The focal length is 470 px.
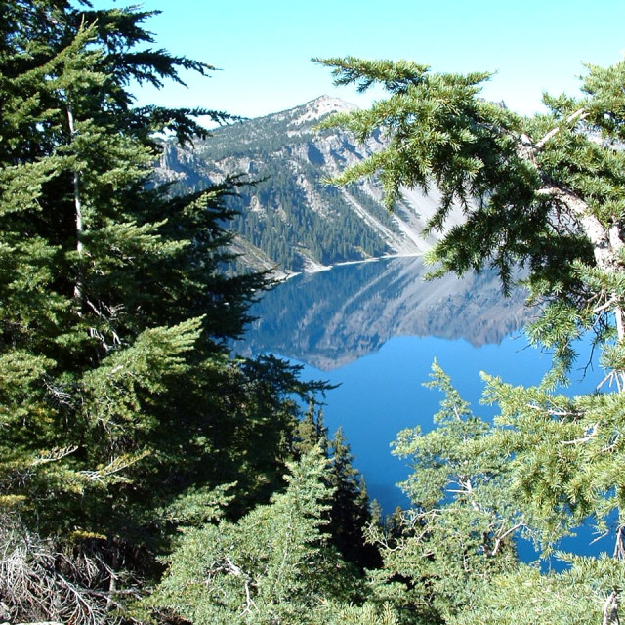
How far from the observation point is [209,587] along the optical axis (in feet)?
17.0

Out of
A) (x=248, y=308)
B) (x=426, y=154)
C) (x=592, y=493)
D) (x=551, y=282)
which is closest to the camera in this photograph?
(x=592, y=493)

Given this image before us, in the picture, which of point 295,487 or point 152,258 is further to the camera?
point 152,258

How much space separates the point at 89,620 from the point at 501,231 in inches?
275

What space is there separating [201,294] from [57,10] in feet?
20.5

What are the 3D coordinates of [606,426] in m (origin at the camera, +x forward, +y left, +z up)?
(2.51, -1.59, -0.61)

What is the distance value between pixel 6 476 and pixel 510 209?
600 centimetres

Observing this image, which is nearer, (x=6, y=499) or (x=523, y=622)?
(x=523, y=622)

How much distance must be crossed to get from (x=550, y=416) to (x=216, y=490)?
5.98 meters

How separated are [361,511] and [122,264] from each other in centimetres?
2308

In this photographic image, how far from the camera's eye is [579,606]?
2764 millimetres

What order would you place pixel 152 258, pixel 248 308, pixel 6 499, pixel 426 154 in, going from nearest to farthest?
1. pixel 426 154
2. pixel 6 499
3. pixel 152 258
4. pixel 248 308

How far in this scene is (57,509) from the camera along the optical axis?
6.29 metres

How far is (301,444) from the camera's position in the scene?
2622cm

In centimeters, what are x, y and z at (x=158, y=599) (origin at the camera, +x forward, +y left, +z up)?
(607, 200, -373)

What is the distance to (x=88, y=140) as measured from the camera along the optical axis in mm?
6992

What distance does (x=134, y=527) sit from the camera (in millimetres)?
7051

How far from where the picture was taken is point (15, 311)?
6.27m

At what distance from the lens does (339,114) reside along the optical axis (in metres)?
2.91

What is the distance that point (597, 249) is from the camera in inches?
126

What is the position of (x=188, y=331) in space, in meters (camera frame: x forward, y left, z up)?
(8.56, 2.27, -0.35)

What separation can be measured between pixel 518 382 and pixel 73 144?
165 ft

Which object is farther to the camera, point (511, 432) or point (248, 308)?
point (248, 308)
